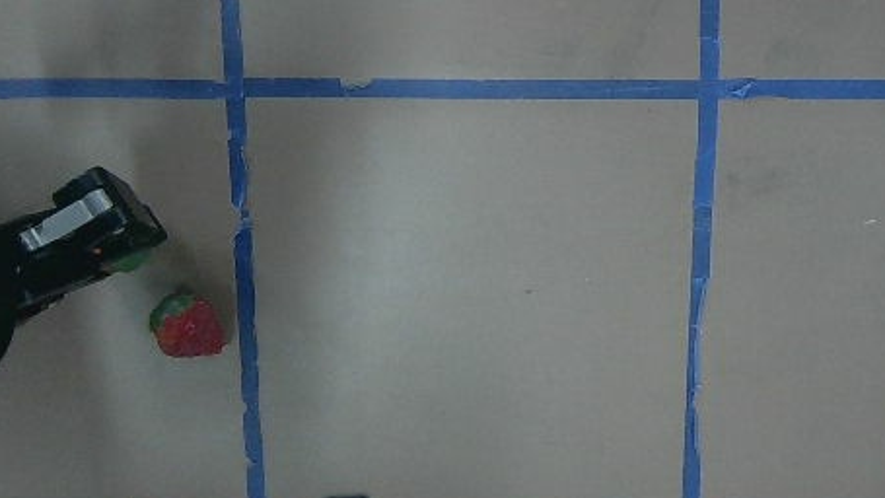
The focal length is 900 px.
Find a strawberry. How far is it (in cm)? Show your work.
Location: (187, 329)
Opposite edges: (171, 294), (198, 355)
Apparent span = sqrt((198 - 171)**2 + (355 - 294)**2) = 67 px
Actual span ~ 3.4 cm
Distance from the camera = focal length * actual span / apparent span = 900 * 3.4 / 67 = 45.7 cm
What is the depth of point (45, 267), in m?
0.37
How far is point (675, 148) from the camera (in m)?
0.47
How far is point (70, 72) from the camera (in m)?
0.46
